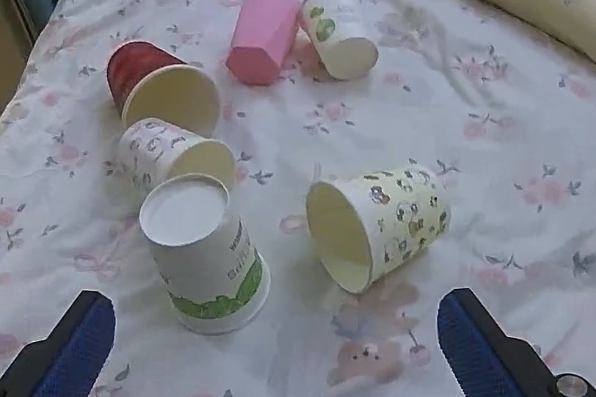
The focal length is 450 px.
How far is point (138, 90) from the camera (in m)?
0.33
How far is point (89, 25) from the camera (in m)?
0.55
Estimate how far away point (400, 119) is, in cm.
38.0
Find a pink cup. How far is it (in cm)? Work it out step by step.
Pixel: (266, 23)
Edges: (235, 29), (292, 45)
Size in pixels = √((292 - 235)² + (45 - 29)²) = 59 px
Actual size ≈ 5.8 cm
Depth = focal length · actual size / size in pixels = 450 · 5.8 / 59 = 44.2 cm
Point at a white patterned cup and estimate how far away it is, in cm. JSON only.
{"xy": [373, 222], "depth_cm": 23.8}
